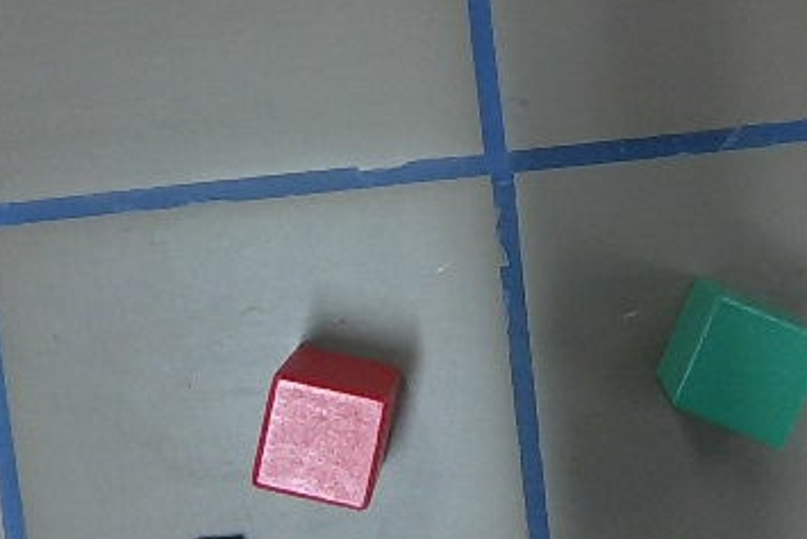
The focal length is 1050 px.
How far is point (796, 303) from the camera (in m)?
0.474
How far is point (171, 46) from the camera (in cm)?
46.8
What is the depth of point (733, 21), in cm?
46.4
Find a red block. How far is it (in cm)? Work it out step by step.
Pixel: (330, 399)
Opposite edges: (311, 496), (343, 354)
Apparent size = √((343 - 311)² + (496 - 354)²) = 146 px
True size ≈ 6.2 cm
Distance = focal length × true size / apparent size = 1050 × 6.2 / 146 = 44.6 cm
